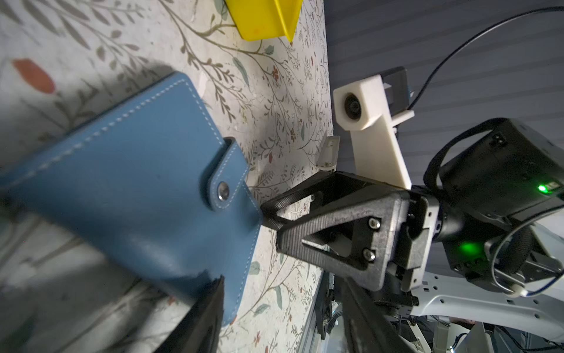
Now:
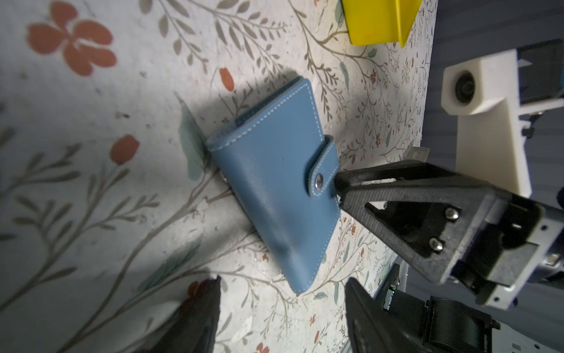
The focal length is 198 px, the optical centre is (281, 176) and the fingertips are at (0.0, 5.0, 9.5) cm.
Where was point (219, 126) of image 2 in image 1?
[34, 147]
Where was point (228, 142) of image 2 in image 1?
[33, 170]
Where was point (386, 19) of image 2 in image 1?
[269, 12]
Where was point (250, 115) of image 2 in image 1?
[85, 125]
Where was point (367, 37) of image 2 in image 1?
[256, 32]
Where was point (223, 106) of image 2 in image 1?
[37, 117]
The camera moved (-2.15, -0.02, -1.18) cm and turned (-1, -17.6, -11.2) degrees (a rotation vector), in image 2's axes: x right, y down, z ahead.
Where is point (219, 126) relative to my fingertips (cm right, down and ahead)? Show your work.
Same point in image 1: (34, 147)
Lens distortion: small
With the camera's turn undone = (34, 147) rotated by (1, 17.6, 11.2) degrees = (156, 120)
Parallax in x = 156 - 219 = -63 px
Pixels from centre = 156 - 281 = -125 px
Depth = (focal length · move right - pixels from centre · move ahead) / parallax = (198 · (-2.15) - (-125) · (-1.18)) / (-63) = (-425.7 - 147.5) / (-63) = -573.2 / (-63) = 9.1 cm
Right of the camera = (x - centre x) · depth / focal length = (219 - 281) · 9.1 / 198 = -2.8 cm
Down from the camera = (y - centre y) · depth / focal length = (126 - 176) · 9.1 / 198 = -2.3 cm
Offset = (right, down, depth) - fingertips = (-2.8, -2.3, 9.1) - (0.0, 5.0, 9.5) = (-2.8, -7.3, -0.4) cm
Is that point where the fingertips would close? no
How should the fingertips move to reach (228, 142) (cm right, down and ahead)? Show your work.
Same point in image 1: (33, 170)
Lens distortion: small
With the camera's turn undone = (33, 170) rotated by (1, 17.6, 11.2) degrees = (152, 137)
Parallax in x = 152 - 228 = -76 px
Pixels from centre = 152 - 281 = -129 px
Depth = (focal length · move right - pixels from centre · move ahead) / parallax = (198 · (-2.15) - (-129) · (-1.18)) / (-76) = (-425.7 - 152.22) / (-76) = -577.92 / (-76) = 7.6 cm
Right of the camera = (x - centre x) · depth / focal length = (228 - 281) · 7.6 / 198 = -2.0 cm
Down from the camera = (y - centre y) · depth / focal length = (142 - 176) · 7.6 / 198 = -1.3 cm
Offset = (right, down, depth) - fingertips = (-2.0, -1.3, 7.6) - (0.0, 5.0, 9.5) = (-2.0, -6.3, -1.9) cm
Is that point where the fingertips would close? no
